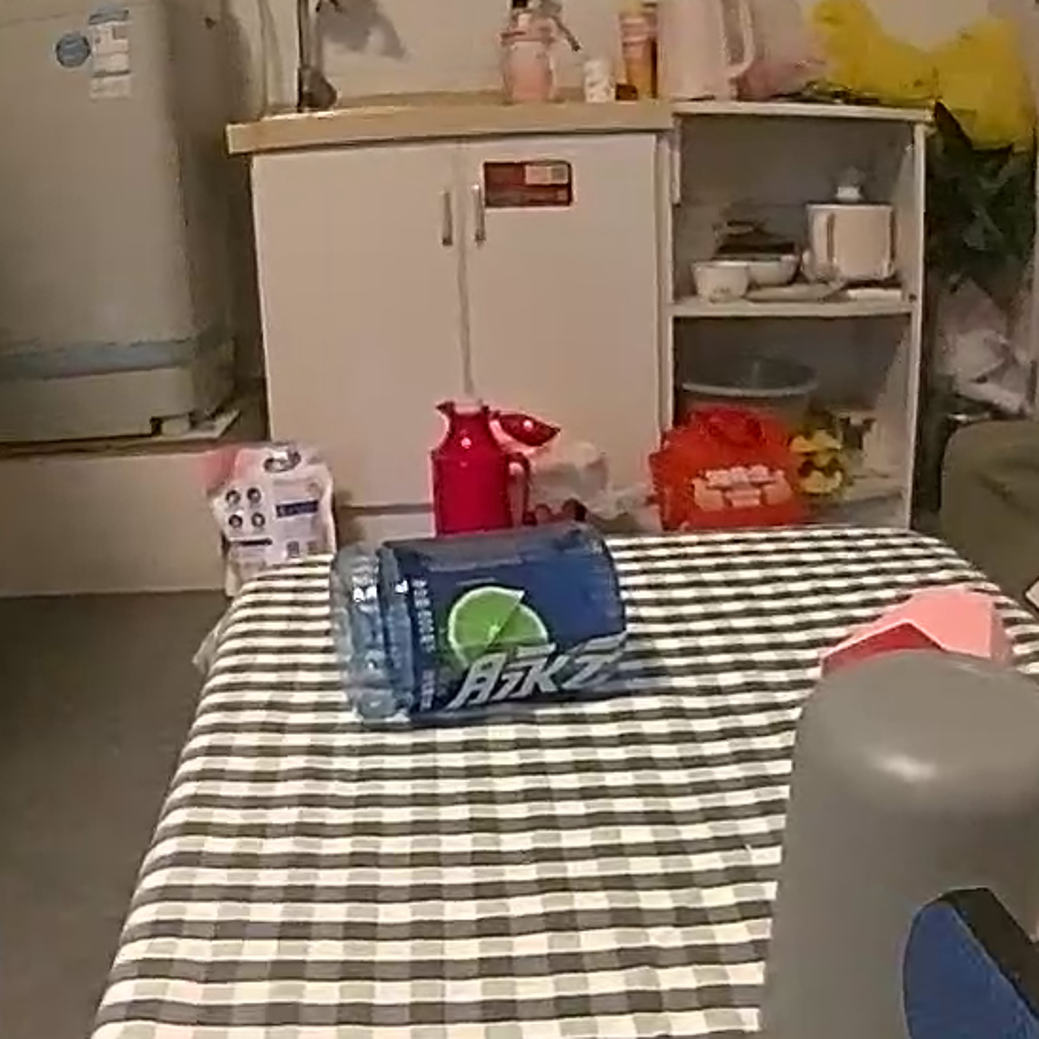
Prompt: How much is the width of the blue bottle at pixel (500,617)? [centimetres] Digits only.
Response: 7.1

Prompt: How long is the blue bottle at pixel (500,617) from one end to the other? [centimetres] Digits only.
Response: 11.3

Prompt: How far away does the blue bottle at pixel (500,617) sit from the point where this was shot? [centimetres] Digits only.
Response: 45.1

